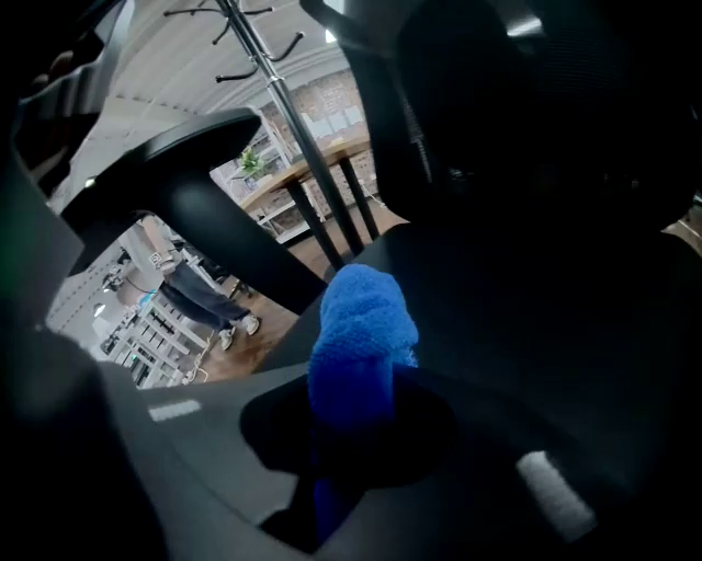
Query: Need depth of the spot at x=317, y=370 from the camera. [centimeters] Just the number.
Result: 6.9
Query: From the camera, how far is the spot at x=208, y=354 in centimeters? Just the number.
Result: 127.3
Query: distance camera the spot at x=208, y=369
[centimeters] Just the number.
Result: 109.7
